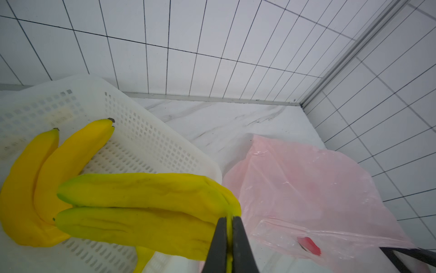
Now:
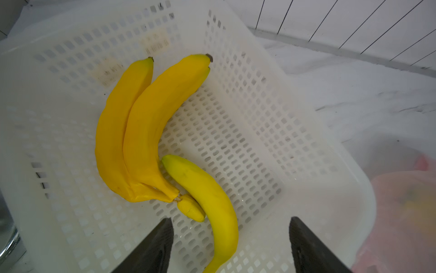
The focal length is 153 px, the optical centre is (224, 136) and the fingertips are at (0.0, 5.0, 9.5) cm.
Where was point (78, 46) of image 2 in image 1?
out of view
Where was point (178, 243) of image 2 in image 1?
[104, 269]
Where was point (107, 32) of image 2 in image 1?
[11, 117]
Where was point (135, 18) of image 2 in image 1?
[39, 103]
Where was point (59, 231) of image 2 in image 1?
out of view
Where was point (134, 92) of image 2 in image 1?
[44, 155]
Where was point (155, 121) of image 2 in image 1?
[66, 174]
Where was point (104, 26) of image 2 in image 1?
[7, 113]
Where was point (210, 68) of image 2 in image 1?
[114, 126]
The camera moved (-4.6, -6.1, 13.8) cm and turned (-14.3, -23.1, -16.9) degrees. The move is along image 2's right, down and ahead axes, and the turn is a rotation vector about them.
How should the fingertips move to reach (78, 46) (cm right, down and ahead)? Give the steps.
Same point in image 1: out of view, so can't triangulate
Depth by eye ~ 18.5 cm
Right of the camera ~ -17.9 cm
Down from the camera ~ -10.3 cm
Offset = (right, down, depth) - fingertips = (-17.9, -10.3, 18.5) - (0.0, 5.0, 9.5) = (-17.9, -15.3, 9.0) cm
Between the fingers? no
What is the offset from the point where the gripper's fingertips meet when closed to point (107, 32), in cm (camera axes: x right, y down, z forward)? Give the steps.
Same point in image 1: (11, 117)
Lens distortion: small
With the camera's turn undone = (11, 117) rotated by (14.3, 23.1, 16.9) degrees = (135, 50)
Parallax in x = 135 - 107 = 28 px
Pixels from centre = 135 - 224 = -89 px
Depth = (focal length * move right - pixels from centre * move ahead) / parallax = (153 * (-4.6) - (-89) * 13.8) / 28 = (-703.8 - (-1228.2)) / 28 = 524.4 / 28 = 18.7 cm
Right of the camera ~ -14.4 cm
Down from the camera ~ -11.9 cm
Offset = (right, down, depth) - fingertips = (-14.4, -11.9, 18.7) - (0.0, 5.0, 9.5) = (-14.4, -16.9, 9.2) cm
Between the fingers? no
